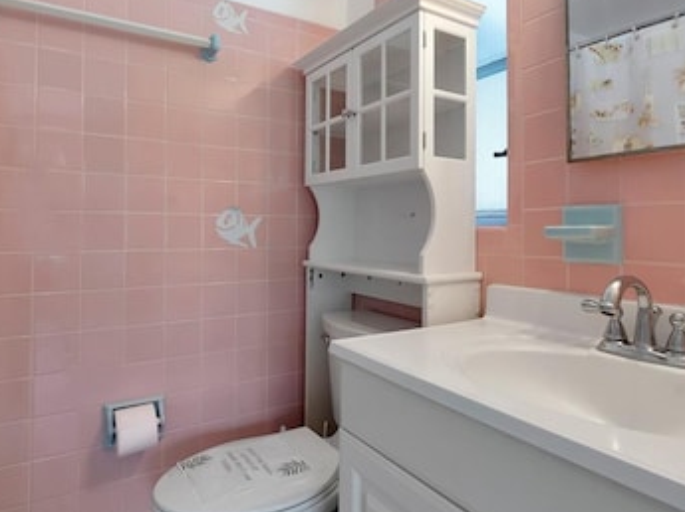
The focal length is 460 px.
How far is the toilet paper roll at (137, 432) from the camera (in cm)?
129.9
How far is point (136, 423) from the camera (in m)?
1.333
